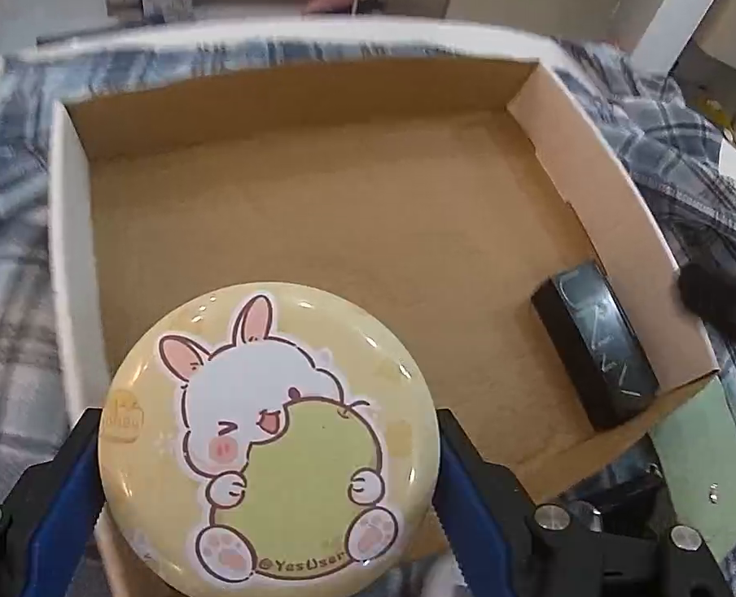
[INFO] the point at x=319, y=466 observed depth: 8.8 centimetres
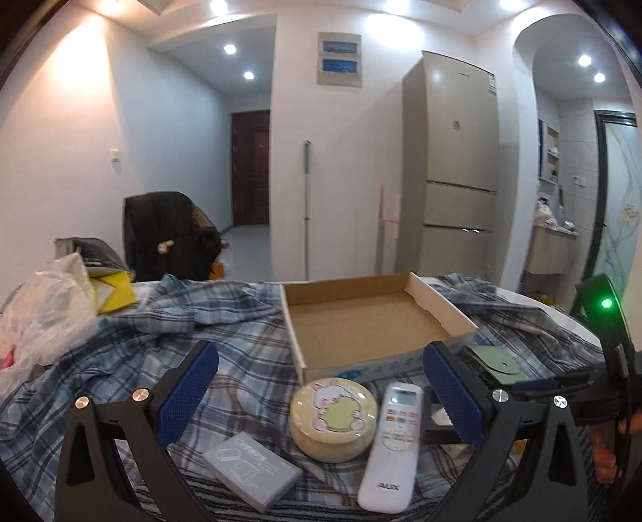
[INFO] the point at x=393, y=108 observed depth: 143.1 centimetres
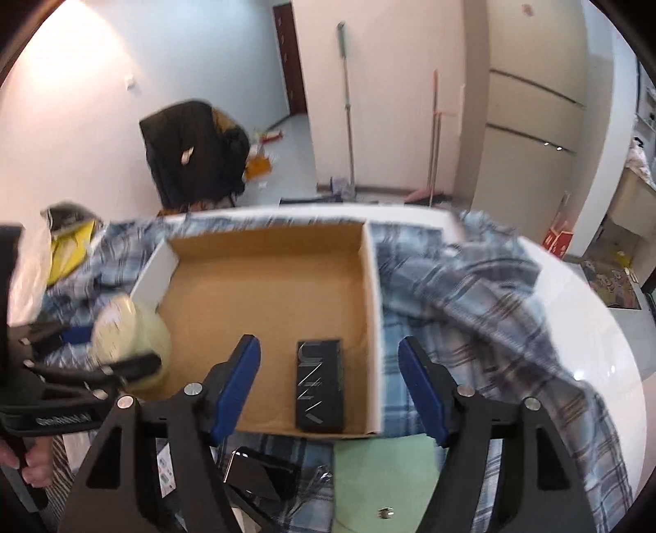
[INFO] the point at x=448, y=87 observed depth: 98.5 centimetres
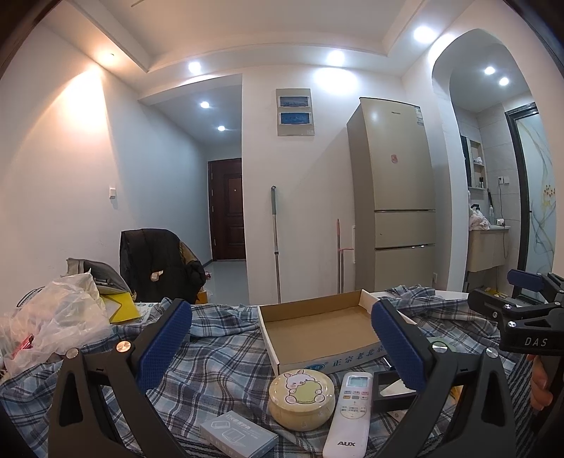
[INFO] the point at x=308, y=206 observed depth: 178.0 centimetres
